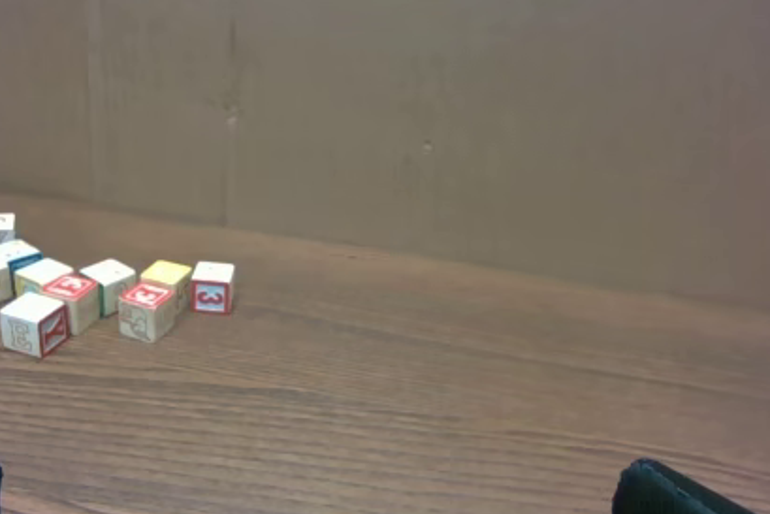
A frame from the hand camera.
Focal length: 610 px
Say the red-faced cube at 213,273 is blown rightward. Does it drift toward the edge or the middle of the image? Answer: the middle
If the camera had to face away from the red-faced cube at 213,273, which way would it rotate, right or left? Answer: right
